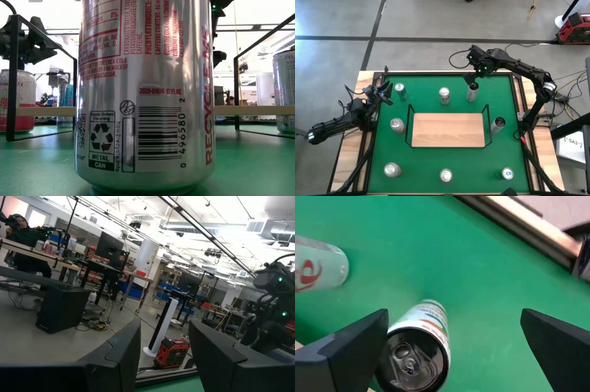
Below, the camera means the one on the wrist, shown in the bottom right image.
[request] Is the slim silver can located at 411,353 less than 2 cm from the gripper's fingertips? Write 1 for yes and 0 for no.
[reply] 0
